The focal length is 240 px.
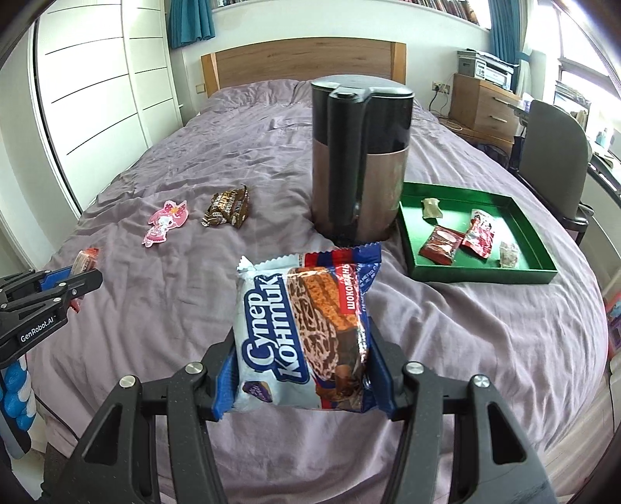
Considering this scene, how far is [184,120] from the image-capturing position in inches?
64.74

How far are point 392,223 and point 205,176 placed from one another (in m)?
0.42

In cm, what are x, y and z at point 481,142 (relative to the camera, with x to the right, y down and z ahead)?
(131.5, -87.3, 124.5)

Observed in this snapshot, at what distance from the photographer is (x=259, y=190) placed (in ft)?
1.44

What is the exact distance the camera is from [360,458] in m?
0.16

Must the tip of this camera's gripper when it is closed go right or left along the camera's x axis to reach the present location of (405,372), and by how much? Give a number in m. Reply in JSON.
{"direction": "right", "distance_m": 0.034}

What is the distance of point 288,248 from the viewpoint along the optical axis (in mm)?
336

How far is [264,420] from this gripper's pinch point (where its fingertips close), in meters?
0.14

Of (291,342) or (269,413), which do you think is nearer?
(291,342)

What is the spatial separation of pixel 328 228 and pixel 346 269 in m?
0.26

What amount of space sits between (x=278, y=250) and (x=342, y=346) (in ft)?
0.88

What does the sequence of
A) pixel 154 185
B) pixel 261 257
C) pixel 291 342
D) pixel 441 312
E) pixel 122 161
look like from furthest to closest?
pixel 122 161 > pixel 154 185 > pixel 261 257 > pixel 441 312 > pixel 291 342

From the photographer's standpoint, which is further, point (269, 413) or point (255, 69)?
point (255, 69)

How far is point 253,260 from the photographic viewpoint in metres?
0.34

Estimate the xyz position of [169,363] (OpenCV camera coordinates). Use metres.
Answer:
(-0.157, 0.121, 0.229)

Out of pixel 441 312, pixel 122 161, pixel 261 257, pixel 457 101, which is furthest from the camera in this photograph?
pixel 457 101

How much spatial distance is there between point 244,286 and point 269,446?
0.610ft

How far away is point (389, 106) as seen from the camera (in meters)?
0.20

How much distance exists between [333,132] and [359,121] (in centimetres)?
2.5

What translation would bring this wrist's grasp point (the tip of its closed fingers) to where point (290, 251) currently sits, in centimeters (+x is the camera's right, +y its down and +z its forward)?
(-1.9, -4.9, 20.1)

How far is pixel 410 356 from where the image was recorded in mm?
205

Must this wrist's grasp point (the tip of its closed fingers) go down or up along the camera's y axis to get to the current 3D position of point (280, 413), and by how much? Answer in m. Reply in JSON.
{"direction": "down", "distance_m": 0.112}

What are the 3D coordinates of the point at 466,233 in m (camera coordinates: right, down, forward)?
(0.282, -0.046, 0.344)

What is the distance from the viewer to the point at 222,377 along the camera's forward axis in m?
0.07

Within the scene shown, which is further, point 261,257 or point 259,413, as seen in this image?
point 261,257

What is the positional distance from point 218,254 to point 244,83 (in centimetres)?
176.7

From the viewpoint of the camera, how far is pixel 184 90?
4.833ft
